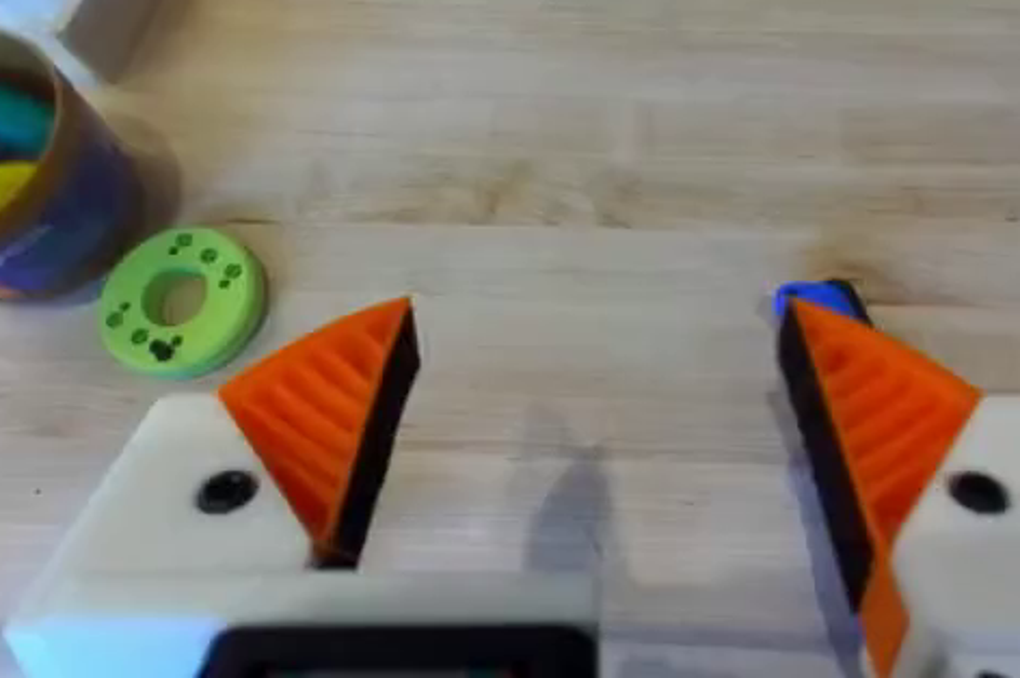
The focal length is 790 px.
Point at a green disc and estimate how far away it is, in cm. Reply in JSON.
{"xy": [180, 350], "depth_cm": 43.6}
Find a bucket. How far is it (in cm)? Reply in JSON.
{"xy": [46, 245], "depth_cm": 42.0}
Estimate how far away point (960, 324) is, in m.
0.442
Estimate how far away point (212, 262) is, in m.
0.465
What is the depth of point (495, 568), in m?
0.403
